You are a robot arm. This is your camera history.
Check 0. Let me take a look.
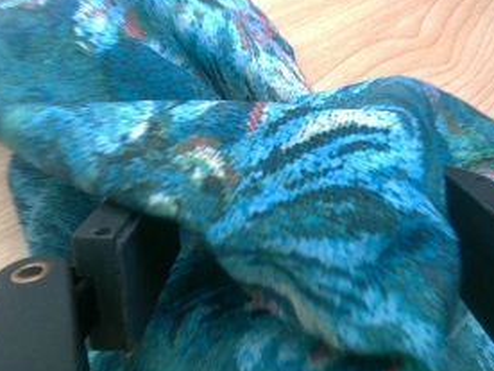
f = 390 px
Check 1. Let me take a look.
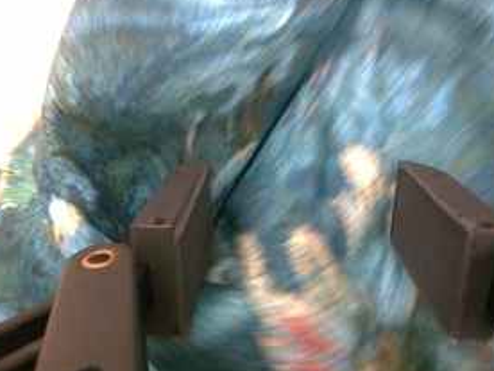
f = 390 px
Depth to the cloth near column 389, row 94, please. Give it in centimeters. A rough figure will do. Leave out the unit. 13
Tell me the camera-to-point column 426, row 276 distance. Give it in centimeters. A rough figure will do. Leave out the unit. 8
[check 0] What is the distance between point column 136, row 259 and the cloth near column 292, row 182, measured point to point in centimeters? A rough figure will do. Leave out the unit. 3
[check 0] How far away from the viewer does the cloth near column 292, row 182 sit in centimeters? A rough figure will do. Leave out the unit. 7
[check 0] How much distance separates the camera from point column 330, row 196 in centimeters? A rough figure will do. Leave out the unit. 6
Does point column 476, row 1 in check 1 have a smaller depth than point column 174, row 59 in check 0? No
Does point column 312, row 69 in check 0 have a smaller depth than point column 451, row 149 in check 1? No
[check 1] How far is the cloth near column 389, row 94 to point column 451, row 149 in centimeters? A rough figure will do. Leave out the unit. 3
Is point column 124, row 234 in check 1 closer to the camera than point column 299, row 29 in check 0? Yes
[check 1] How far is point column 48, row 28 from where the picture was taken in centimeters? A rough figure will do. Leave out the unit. 18
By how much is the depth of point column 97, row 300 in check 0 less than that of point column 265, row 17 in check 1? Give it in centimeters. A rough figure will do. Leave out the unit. 6
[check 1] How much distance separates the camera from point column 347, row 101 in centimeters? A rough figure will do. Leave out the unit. 13
